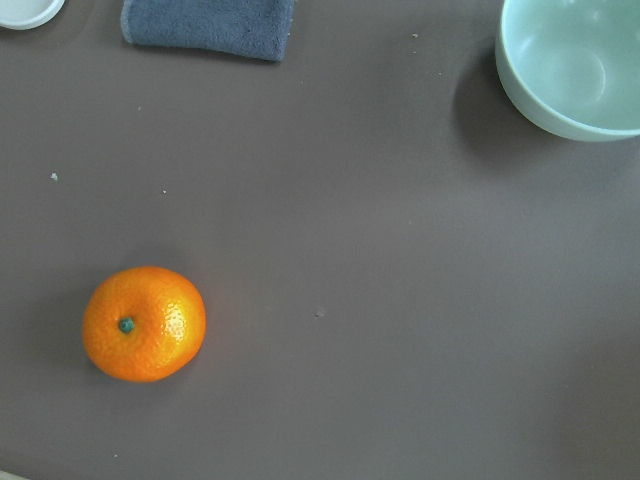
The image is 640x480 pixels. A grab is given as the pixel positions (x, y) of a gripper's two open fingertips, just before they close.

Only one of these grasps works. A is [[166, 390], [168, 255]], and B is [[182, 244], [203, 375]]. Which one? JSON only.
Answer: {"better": "A", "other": "slips"}

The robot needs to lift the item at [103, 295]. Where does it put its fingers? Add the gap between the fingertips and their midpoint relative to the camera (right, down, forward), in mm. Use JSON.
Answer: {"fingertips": [[151, 395], [152, 252]], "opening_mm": 90, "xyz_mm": [-108, 54, 296]}

